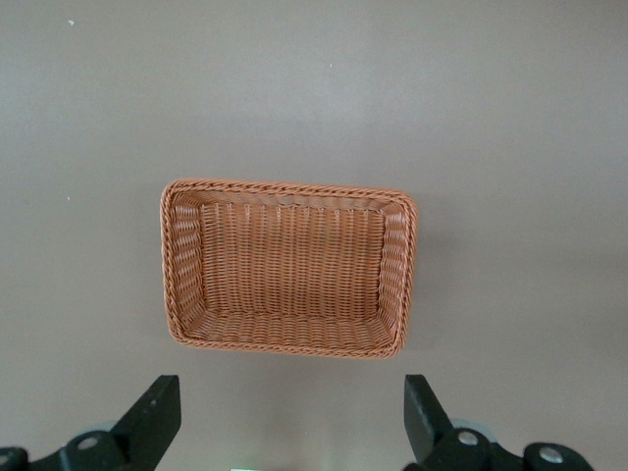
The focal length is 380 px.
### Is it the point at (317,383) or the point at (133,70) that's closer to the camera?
point at (133,70)

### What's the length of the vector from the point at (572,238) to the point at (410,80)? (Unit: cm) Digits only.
33.6

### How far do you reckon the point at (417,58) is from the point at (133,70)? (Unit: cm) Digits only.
39.5

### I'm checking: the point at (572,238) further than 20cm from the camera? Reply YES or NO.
YES.

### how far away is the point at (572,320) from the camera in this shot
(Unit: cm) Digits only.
59.1

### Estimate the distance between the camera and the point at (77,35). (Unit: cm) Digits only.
52.3

